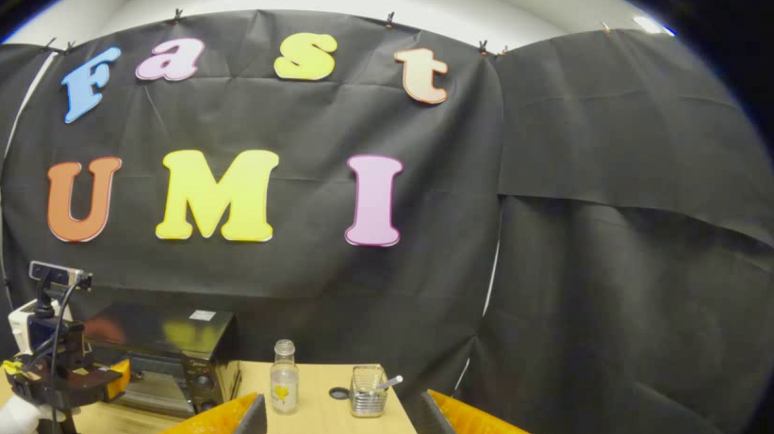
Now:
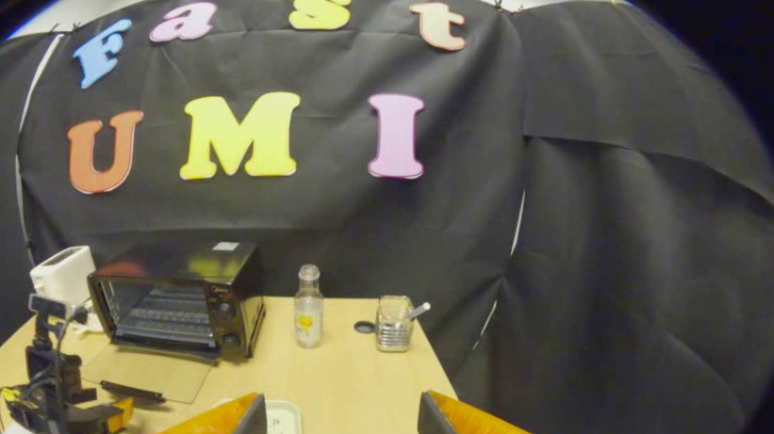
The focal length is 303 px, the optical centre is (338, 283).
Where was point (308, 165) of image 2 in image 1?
[285, 231]
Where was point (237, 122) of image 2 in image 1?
[214, 181]
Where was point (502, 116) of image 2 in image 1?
[478, 175]
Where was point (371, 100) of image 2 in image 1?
[351, 162]
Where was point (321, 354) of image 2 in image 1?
[297, 420]
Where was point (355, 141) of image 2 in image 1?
[333, 207]
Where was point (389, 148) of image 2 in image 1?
[367, 214]
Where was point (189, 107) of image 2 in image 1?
[167, 160]
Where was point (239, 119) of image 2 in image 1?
[217, 177]
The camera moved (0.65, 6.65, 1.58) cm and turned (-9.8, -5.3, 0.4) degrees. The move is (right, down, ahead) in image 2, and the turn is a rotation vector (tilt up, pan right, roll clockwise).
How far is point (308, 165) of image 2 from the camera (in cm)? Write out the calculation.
In image 1: (285, 231)
Lens distortion: too large to triangulate
Depth by eye ≈ 80.8 cm
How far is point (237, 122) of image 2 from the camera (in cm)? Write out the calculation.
In image 1: (214, 181)
Lens distortion: too large to triangulate
Depth by eye ≈ 73.9 cm
